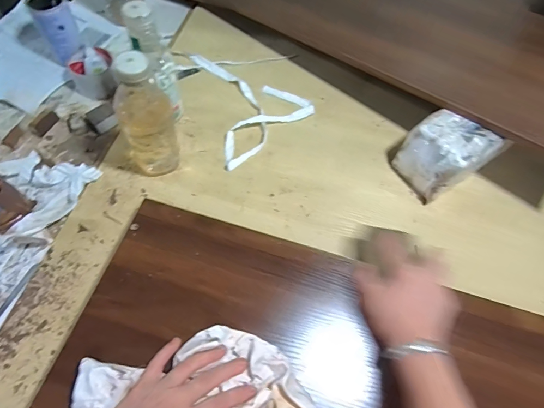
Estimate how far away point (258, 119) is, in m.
0.665
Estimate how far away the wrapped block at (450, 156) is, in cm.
58.4
